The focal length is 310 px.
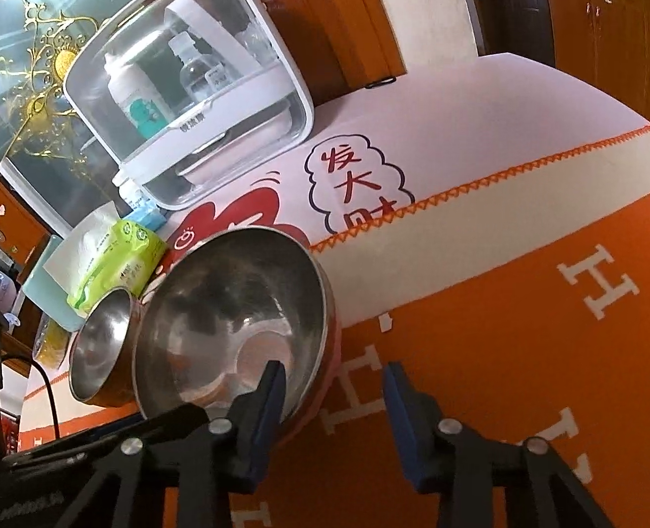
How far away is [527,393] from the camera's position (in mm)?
119

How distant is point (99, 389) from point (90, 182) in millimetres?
516

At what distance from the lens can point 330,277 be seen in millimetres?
215

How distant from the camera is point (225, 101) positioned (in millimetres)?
289

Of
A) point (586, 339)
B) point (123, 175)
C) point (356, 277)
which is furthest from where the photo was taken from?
point (123, 175)

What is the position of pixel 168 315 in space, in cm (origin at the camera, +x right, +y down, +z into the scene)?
(-9.8, 3.1, 17.0)

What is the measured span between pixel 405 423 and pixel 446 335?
0.089m

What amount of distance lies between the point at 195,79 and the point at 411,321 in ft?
1.157

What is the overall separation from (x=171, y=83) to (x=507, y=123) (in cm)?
39.2

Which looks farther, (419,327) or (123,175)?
(123,175)

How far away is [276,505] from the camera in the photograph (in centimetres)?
12.9

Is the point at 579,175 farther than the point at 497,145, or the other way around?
the point at 497,145

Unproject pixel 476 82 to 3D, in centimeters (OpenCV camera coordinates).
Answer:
(20.8, -26.1, 33.3)

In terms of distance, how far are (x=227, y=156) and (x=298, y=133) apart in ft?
0.305

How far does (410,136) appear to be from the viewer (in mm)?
293

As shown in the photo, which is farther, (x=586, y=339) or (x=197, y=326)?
(x=197, y=326)

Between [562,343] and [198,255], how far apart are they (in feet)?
0.722

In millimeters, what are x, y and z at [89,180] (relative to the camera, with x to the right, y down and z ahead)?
(-483, -183, 469)

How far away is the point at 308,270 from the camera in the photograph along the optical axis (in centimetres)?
15.0

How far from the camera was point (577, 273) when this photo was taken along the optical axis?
0.464 ft

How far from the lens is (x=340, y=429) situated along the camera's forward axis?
0.147 metres

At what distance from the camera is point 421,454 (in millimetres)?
65

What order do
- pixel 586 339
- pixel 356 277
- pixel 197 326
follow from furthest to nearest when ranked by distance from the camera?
1. pixel 356 277
2. pixel 197 326
3. pixel 586 339
